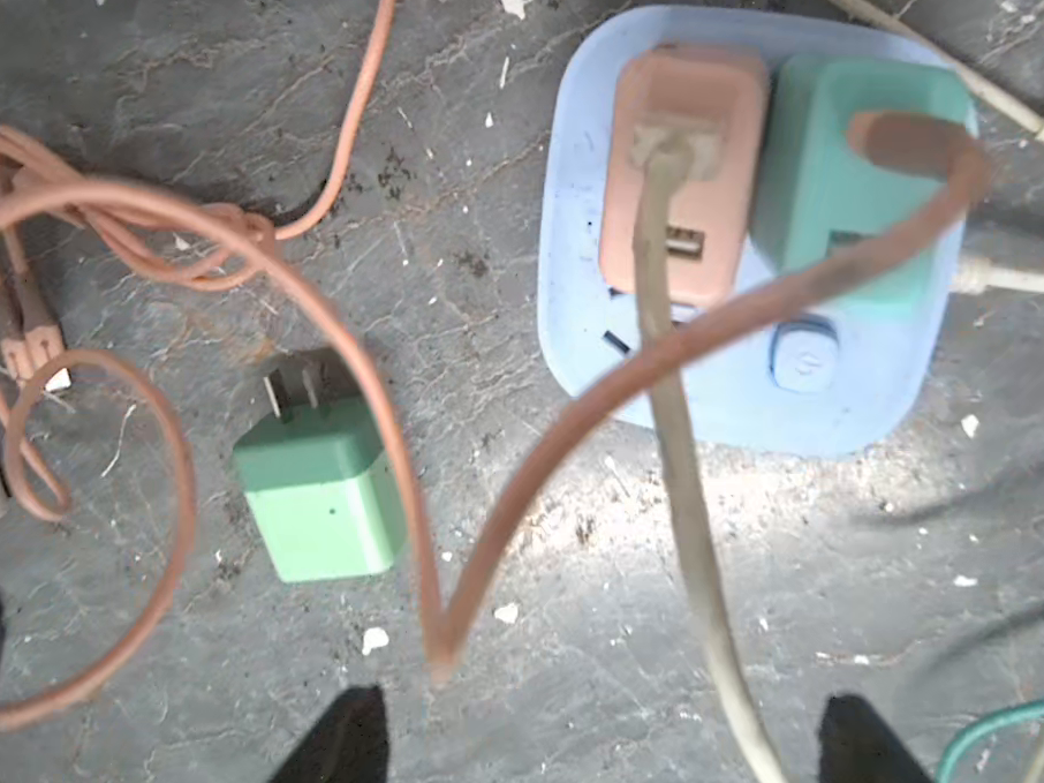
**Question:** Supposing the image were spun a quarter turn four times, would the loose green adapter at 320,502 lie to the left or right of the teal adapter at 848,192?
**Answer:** Left

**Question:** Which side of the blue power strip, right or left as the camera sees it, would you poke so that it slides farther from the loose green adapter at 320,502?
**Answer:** Left

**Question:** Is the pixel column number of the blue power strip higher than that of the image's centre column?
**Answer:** Yes

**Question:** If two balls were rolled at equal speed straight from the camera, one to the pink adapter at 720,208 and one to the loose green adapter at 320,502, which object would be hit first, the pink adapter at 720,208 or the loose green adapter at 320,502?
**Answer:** The pink adapter

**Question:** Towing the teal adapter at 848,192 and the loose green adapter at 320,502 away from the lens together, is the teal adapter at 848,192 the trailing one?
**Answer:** Yes

